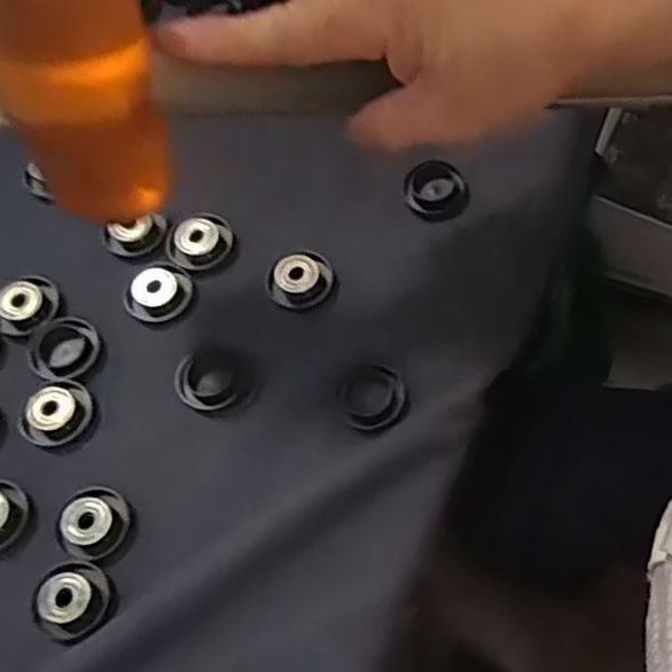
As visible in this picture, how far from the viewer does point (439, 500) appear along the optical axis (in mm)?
352

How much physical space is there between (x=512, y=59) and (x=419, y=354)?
0.150 m

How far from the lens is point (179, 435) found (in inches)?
15.11

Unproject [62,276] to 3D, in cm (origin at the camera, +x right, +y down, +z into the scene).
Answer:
(-13.7, -2.7, 44.0)

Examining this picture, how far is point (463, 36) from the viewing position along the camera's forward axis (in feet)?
0.907

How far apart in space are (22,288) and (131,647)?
0.192 metres

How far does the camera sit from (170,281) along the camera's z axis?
420mm

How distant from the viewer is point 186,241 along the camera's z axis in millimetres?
427

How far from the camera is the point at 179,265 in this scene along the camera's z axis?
42.5 cm

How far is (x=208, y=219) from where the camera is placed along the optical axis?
438 millimetres

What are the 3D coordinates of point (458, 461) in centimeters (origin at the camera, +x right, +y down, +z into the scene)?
(5.9, 6.0, 35.5)

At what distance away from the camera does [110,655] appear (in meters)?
0.341

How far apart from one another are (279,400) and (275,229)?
0.350 feet

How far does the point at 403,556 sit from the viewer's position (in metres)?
0.346

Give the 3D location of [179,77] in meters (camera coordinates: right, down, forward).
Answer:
(-0.053, -0.092, 0.310)
